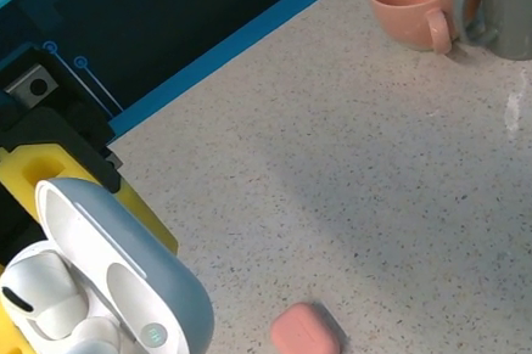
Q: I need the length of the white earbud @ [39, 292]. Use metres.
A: approx. 0.021 metres
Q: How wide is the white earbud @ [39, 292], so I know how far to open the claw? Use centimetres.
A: approx. 1.5 centimetres
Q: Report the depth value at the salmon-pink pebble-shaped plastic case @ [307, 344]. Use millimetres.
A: approx. 372 millimetres
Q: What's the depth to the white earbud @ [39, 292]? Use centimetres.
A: approx. 10.9 centimetres
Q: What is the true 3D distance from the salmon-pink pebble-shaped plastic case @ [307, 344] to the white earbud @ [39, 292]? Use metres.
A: approx. 0.288 metres
